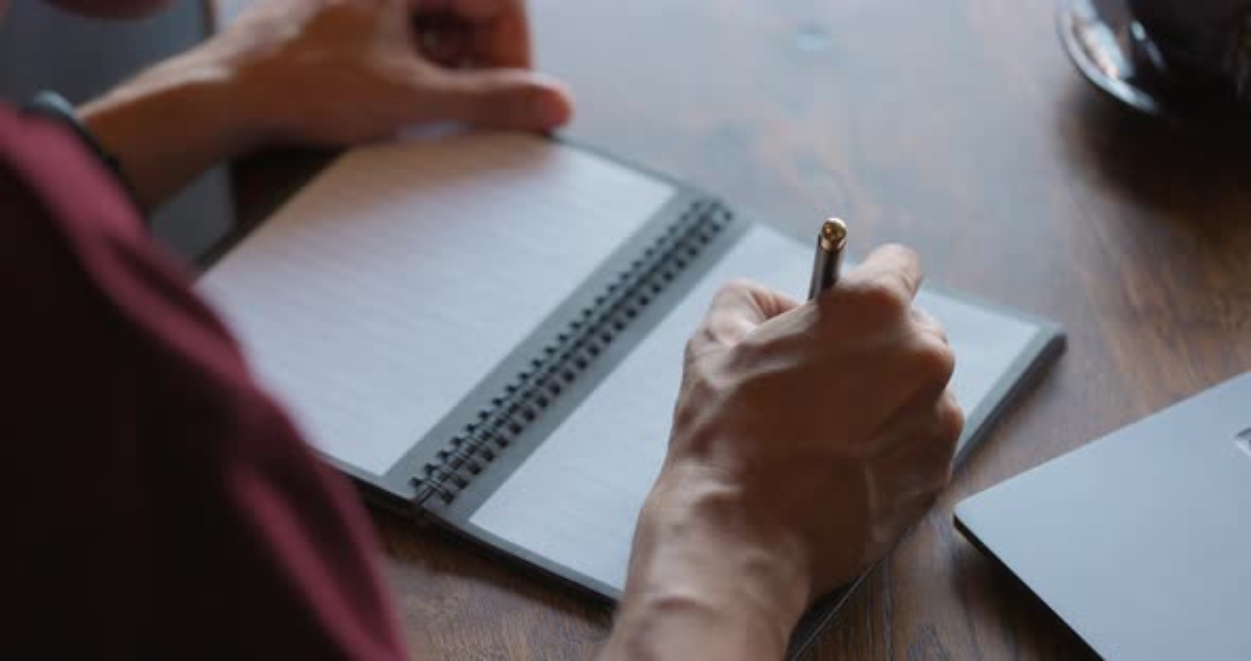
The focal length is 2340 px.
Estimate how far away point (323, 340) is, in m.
0.92
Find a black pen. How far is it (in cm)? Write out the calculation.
Position in the image: (827, 257)
Opposite edges: (815, 297), (836, 219)
Apparent size = sqrt((836 - 815)^2 + (297 - 219)^2) = 81 px
True size ≈ 2.8 cm
Distance = focal length * true size / apparent size = 2340 * 2.8 / 81 = 80.9 cm
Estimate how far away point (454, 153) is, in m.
1.01
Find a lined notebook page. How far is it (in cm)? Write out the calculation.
Position in the image: (641, 401)
Opposite edges: (471, 520), (955, 299)
Apparent size = sqrt((955 - 471)^2 + (520 - 299)^2) = 532 px
True size ≈ 19.7 cm
Distance = focal length * true size / apparent size = 2340 * 19.7 / 532 = 86.7 cm
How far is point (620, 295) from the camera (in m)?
0.93
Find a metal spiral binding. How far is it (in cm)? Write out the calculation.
Position in the image: (569, 352)
Opposite edges: (416, 501), (717, 204)
Apparent size = sqrt((717 - 416)^2 + (501 - 204)^2) = 423 px
True size ≈ 16.3 cm
Distance = focal length * true size / apparent size = 2340 * 16.3 / 423 = 90.2 cm
